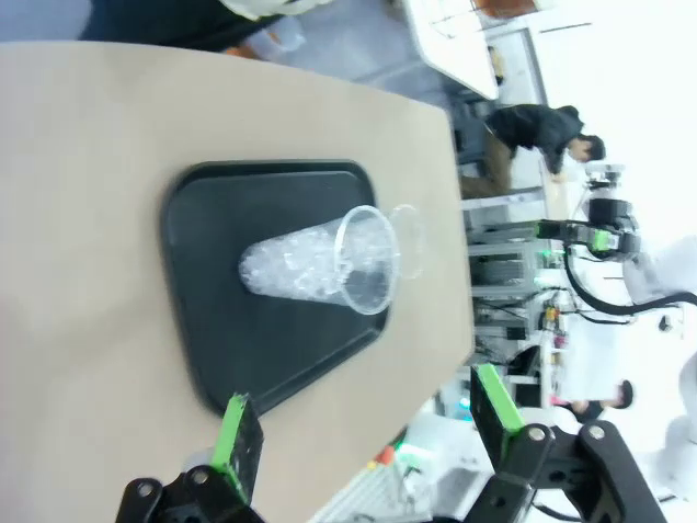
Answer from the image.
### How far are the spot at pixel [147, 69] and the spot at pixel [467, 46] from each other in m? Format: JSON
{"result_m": 0.959}

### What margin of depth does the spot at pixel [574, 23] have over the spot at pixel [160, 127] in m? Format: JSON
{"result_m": 2.589}

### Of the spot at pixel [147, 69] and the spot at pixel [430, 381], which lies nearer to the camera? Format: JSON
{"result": "spot at pixel [147, 69]"}

